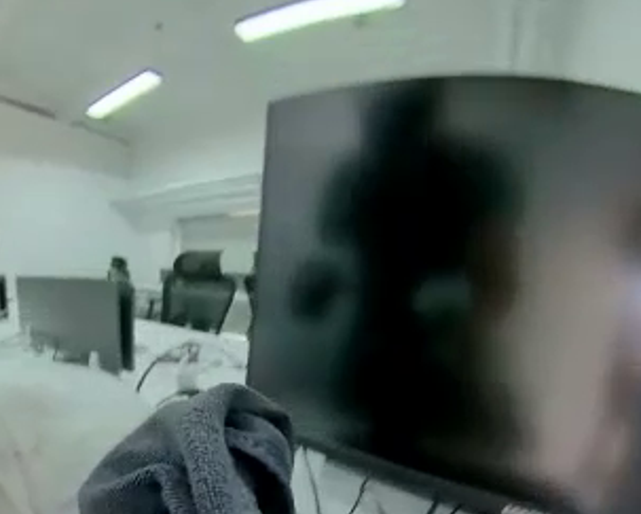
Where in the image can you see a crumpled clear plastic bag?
(5, 432)

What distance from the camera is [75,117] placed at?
145.33 inches

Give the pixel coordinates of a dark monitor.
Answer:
(542,316)

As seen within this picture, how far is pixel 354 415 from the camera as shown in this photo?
0.938 ft

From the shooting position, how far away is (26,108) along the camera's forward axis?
307.1cm

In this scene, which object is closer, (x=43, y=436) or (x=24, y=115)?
(x=43, y=436)

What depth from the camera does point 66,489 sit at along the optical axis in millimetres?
185

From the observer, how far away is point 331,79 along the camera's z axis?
10.943ft

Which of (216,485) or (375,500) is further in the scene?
(375,500)

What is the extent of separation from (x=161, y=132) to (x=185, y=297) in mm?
3459

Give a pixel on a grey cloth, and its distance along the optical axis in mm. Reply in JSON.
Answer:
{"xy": [199, 464], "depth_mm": 69}

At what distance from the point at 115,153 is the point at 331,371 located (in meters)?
5.372

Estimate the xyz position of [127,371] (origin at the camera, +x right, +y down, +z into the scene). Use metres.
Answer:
(-0.459, 0.261, 0.639)

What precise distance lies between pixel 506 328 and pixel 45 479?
431mm

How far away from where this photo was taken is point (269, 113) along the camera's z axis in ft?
1.168

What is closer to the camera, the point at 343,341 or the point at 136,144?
the point at 343,341

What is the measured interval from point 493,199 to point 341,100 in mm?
164

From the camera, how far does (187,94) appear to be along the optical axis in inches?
142.18

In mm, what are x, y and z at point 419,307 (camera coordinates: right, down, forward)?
(86, 40, 280)

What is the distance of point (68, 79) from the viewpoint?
301.5 centimetres
